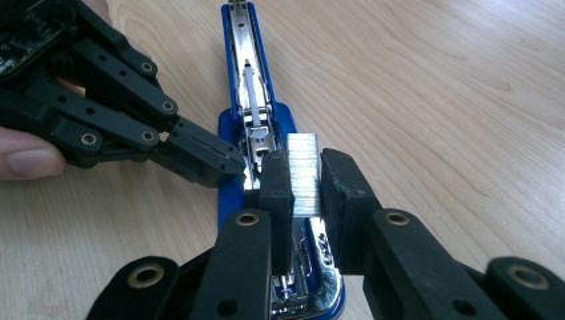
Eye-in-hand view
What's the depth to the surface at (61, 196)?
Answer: It's 6.8 in away.
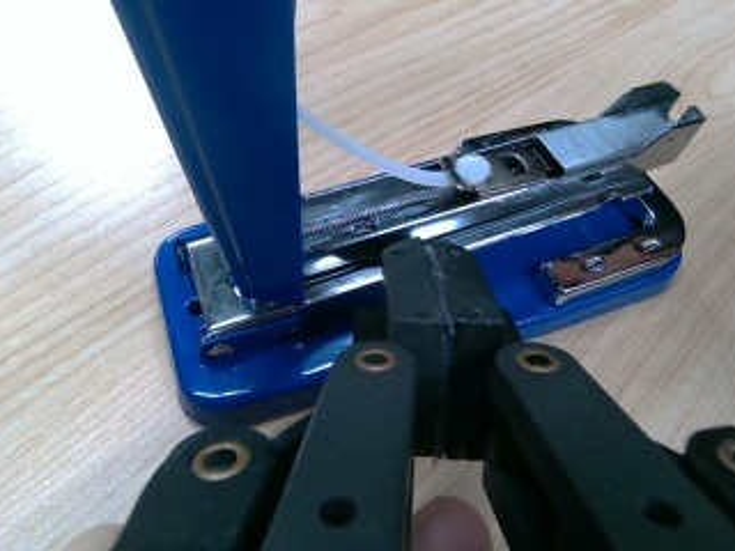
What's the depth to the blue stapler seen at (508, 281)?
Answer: It's 4.7 in away.
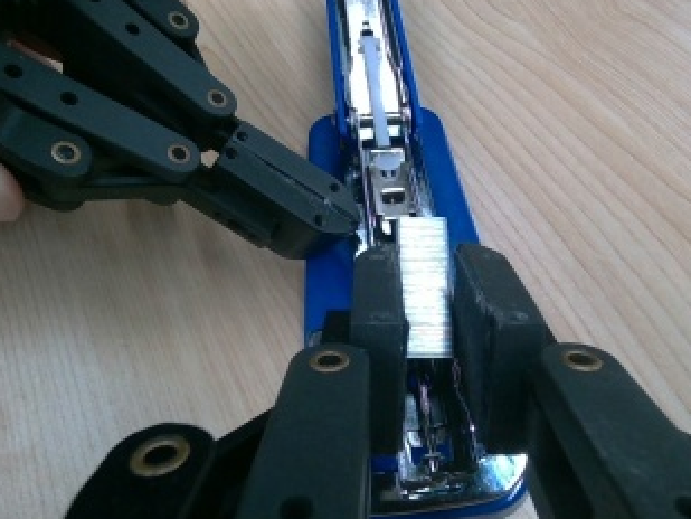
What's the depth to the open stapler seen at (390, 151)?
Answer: It's 5.5 in away.
